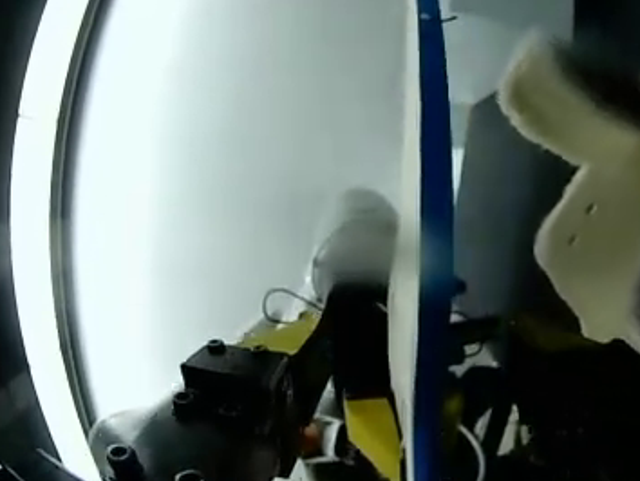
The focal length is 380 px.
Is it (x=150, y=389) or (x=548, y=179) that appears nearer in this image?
(x=548, y=179)

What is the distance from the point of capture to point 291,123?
5.025ft

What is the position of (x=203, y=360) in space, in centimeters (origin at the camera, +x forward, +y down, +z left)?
(8.4, 2.8, 2.8)

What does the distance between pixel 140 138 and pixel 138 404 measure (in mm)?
1419

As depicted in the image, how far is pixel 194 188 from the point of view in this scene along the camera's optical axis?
64.28 inches

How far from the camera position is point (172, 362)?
1.805 meters

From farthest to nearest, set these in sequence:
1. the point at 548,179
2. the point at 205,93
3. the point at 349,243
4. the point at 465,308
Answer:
the point at 205,93 → the point at 465,308 → the point at 548,179 → the point at 349,243

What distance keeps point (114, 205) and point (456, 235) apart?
5.387ft

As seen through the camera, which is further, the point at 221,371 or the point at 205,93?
the point at 205,93

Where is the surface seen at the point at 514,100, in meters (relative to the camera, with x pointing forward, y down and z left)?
(0.145, -0.062, -0.084)

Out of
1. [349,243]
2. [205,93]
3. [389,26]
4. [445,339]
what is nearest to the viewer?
[445,339]

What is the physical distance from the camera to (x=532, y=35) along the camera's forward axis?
0.300 metres

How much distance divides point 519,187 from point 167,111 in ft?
5.233

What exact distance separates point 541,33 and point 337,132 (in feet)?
4.108

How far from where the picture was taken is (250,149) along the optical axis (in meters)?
1.571

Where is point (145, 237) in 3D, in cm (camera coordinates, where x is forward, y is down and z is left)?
(170.6, 1.5, 84.6)

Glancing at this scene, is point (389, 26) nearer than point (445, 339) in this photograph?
No

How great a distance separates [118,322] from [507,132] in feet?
6.543

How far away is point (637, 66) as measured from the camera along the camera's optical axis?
19.2 cm

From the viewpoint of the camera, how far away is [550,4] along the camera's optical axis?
288 mm

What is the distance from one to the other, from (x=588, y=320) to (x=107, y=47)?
6.990 feet

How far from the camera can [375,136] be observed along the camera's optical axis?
1.504 metres

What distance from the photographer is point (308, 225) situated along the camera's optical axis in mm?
1599
